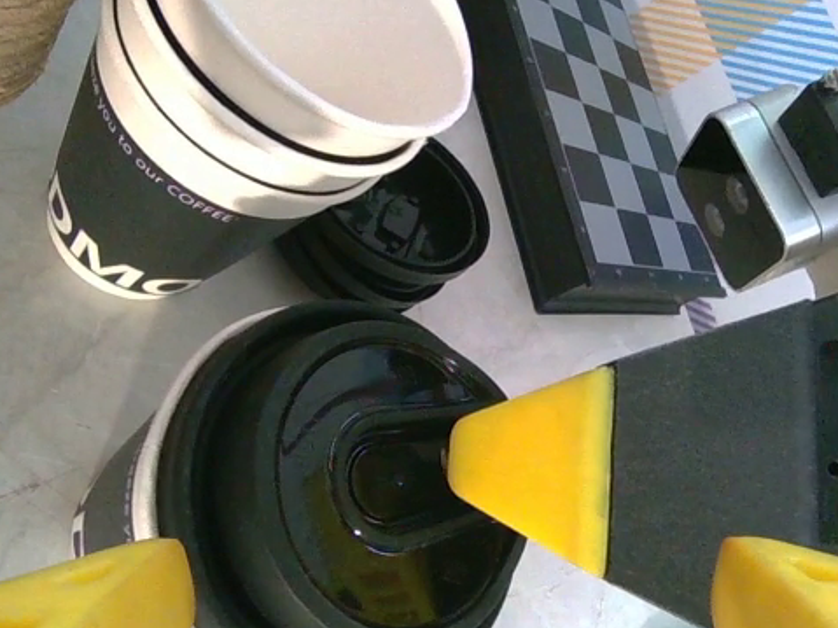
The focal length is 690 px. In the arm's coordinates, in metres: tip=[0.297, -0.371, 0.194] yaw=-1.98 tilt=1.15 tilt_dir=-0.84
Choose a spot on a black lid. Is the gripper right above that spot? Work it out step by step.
Black lid: pixel (336, 508)
Going straight down, the gripper lands at: (269, 611)
Gap right in the picture ≈ 0.011 m
Gap up in the picture ≈ 0.020 m
Picture right, in the arm's axes = (cos(yaw), sin(yaw)) = (cos(-1.98), sin(-1.98)) = (-0.398, -0.917)
Picture up, in the arm's axes = (-sin(yaw), cos(yaw)) = (0.917, -0.398)
Move = gap right * picture right + gap up * picture up = 0.011 * (-0.398, -0.917) + 0.020 * (0.917, -0.398) = (0.014, -0.018) m
Goal = tip + move = (0.297, -0.371) + (0.014, -0.018) = (0.311, -0.389) m
Distance to move = sqrt(0.014^2 + (-0.018)^2) = 0.023 m
Lined up (within 0.02 m)? 0.023 >= 0.02, so no
